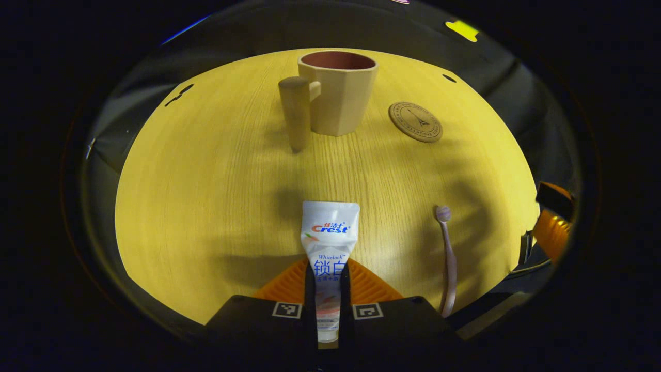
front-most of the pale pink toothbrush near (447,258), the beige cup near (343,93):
the beige cup
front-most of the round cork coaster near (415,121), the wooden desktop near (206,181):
the wooden desktop
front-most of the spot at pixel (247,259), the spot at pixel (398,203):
the spot at pixel (247,259)
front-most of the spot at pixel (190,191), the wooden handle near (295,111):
the wooden handle near (295,111)
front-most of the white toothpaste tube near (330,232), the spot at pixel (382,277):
the white toothpaste tube near (330,232)
